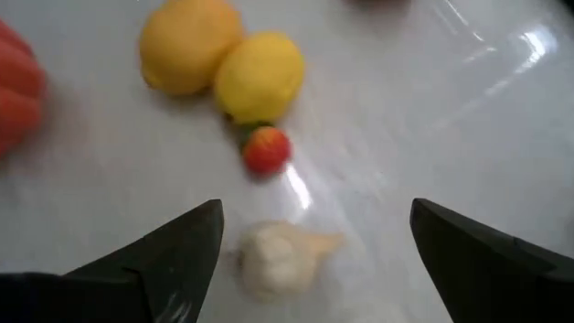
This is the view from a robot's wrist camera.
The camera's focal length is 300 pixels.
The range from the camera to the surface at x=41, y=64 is 20.9 cm.
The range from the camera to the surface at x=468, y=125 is 23.0 cm.
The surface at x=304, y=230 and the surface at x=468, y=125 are 15.2 cm apart.
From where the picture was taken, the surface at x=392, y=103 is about 22.9 cm away.
